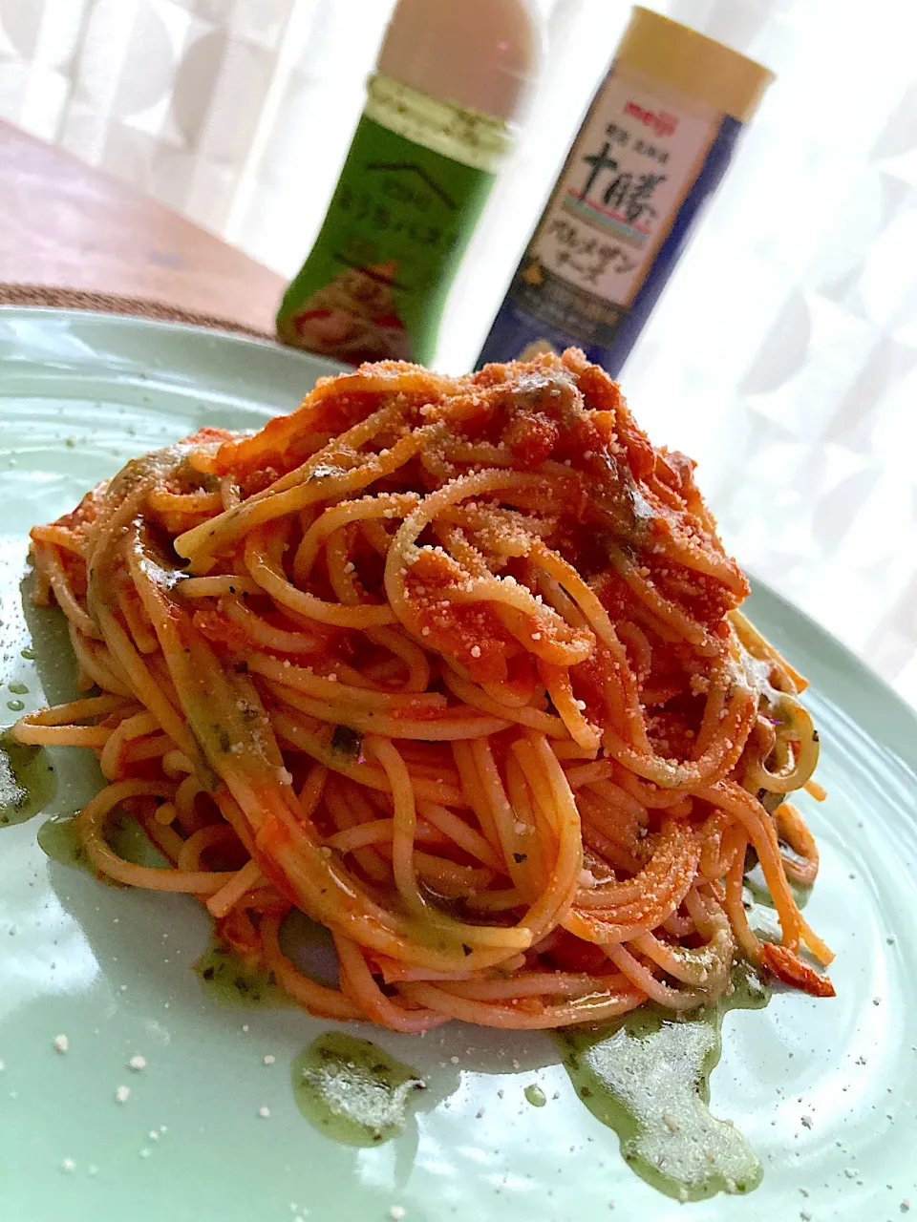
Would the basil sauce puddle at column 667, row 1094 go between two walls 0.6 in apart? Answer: nope
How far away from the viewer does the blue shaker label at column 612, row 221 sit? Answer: 16.1 in.
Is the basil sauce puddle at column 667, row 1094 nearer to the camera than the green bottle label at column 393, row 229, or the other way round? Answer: That would be the basil sauce puddle.
